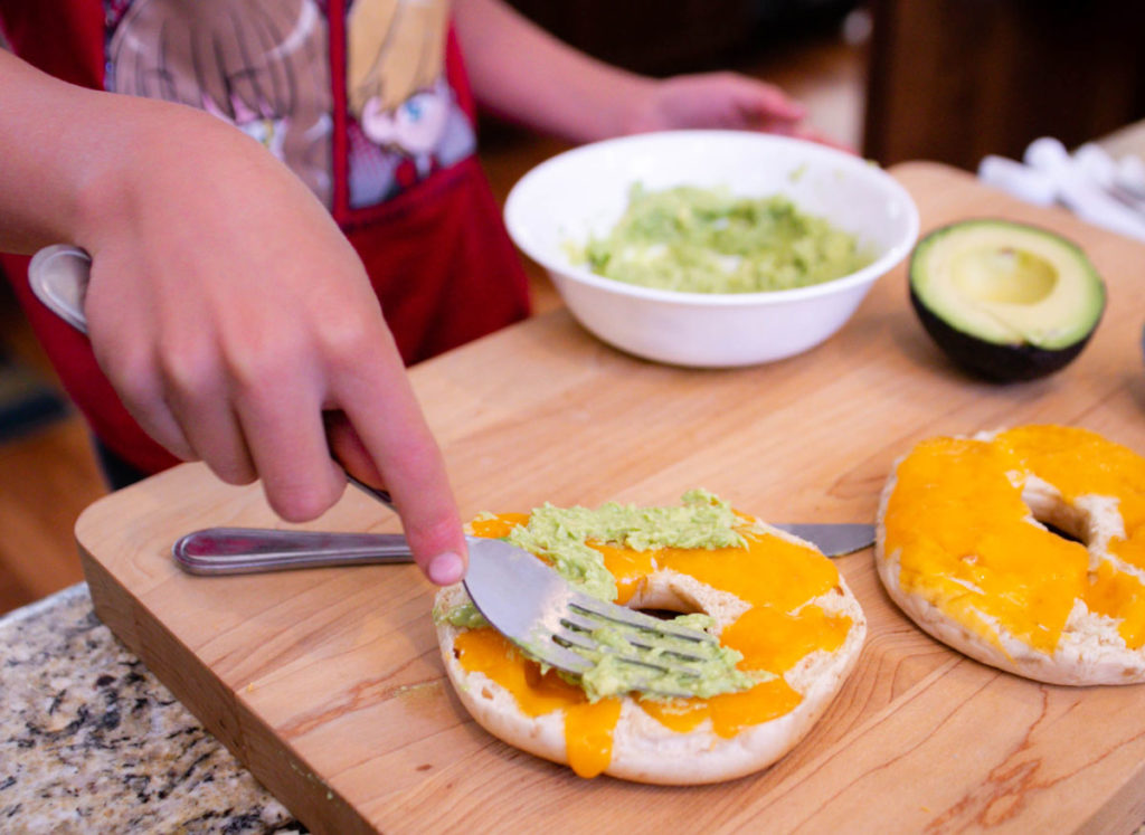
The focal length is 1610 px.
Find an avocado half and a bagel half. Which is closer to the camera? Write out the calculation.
Avocado half: pixel (1004, 296), depth ≈ 59.4 cm
Bagel half: pixel (675, 732), depth ≈ 41.2 cm
Compare the depths: 41.2 < 59.4
Answer: bagel half
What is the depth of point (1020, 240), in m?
0.593
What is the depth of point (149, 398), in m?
0.368
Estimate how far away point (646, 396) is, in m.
0.576
